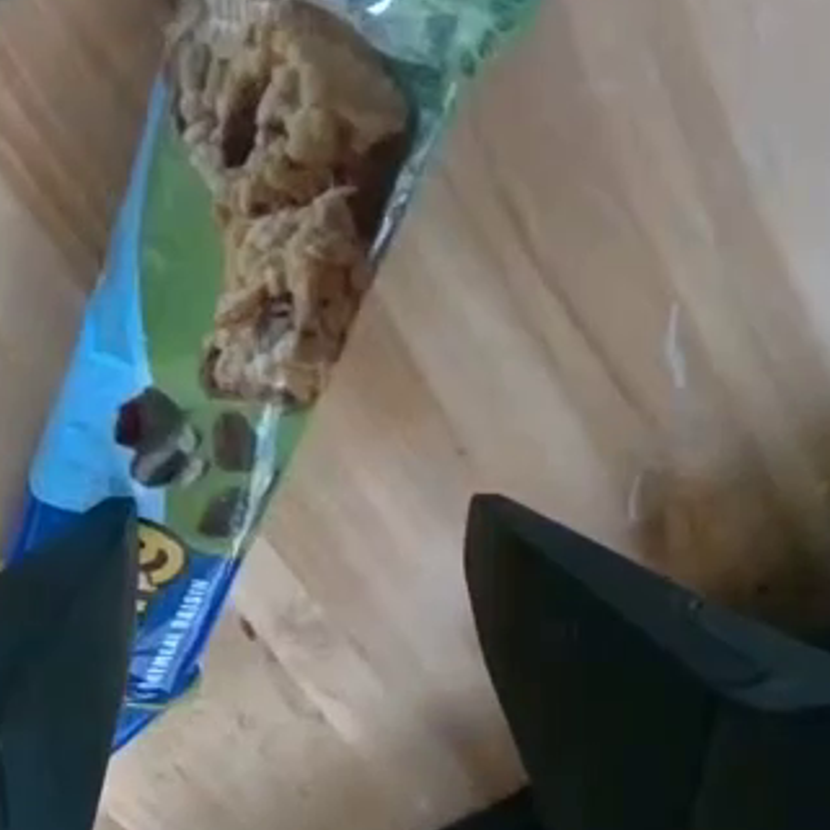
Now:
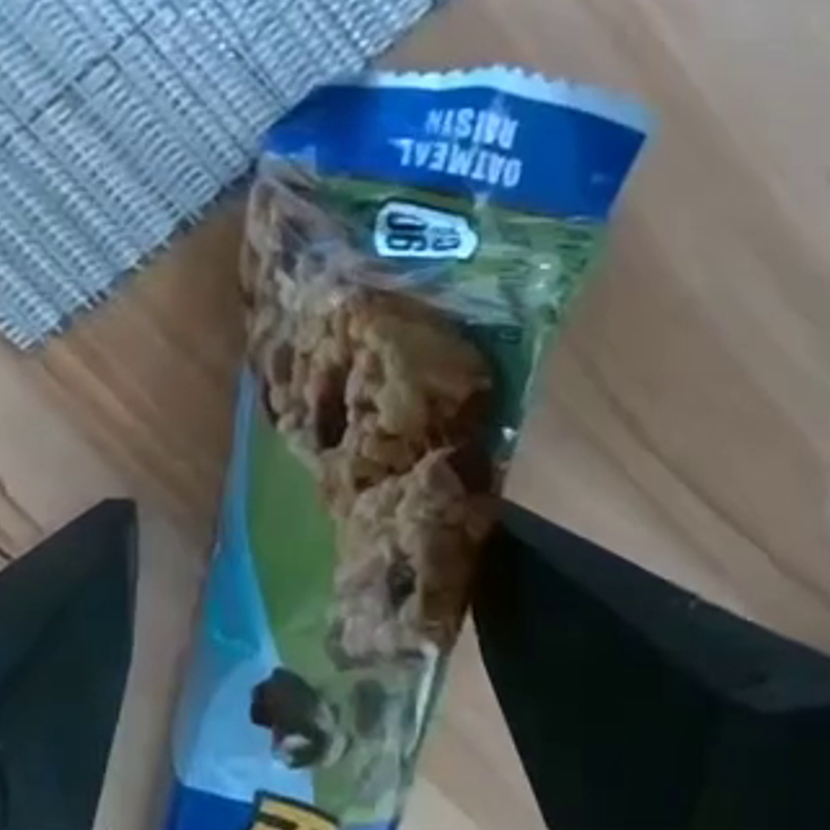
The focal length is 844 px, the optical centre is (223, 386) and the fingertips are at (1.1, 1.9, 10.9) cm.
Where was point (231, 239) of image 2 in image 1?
out of view
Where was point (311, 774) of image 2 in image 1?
[165, 493]
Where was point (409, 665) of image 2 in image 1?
[277, 403]
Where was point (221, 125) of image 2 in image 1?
out of view
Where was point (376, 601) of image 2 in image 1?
[253, 333]
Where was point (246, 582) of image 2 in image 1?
[128, 300]
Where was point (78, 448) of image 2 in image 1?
out of view
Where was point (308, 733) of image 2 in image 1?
[168, 452]
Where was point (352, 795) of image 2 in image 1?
[201, 521]
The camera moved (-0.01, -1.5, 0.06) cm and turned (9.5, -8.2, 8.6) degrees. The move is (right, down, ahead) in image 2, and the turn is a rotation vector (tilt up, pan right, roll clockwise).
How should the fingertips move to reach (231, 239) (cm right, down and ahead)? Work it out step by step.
Same point in image 1: out of view, so can't triangulate
Depth by eye ≈ 9.8 cm
Right of the camera = (x − centre x) × depth ÷ focal length = (231 − 223) × 9.8 ÷ 844 = 0.1 cm
Down from the camera = (y − centre y) × depth ÷ focal length = (239 − 386) × 9.8 ÷ 844 = -1.7 cm
Offset = (right, down, depth) − fingertips = (0.1, -1.7, 9.8) − (1.1, 1.9, 10.9) = (-1.0, -3.6, -1.1) cm
Is that point where the fingertips would close? no
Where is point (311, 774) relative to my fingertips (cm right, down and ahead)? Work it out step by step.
Same point in image 1: (165, 493)
Lens distortion: small
Without the rotation = (165, 493) rotated by (-9.5, 8.2, -8.6) degrees = (314, 638)
Parallax in y = 638 − 774 = -136 px
Pixels from centre = 638 − 386 = 252 px
Depth = (focal length × move down − pixels from centre × move ahead) ÷ parallax = (844 × (-1.5) − 252 × 0.06) ÷ (-136) = (-1266 − 15.12) ÷ (-136) = -1281.12 ÷ (-136) = 9.4 cm
Right of the camera = (x − centre x) × depth ÷ focal length = (311 − 223) × 9.4 ÷ 844 = 1.0 cm
Down from the camera = (y − centre y) × depth ÷ focal length = (774 − 386) × 9.4 ÷ 844 = 4.3 cm
Offset = (right, down, depth) − fingertips = (1.0, 4.3, 9.4) − (1.1, 1.9, 10.9) = (-0.1, 2.4, -1.5) cm
Is that point where the fingertips would close? no
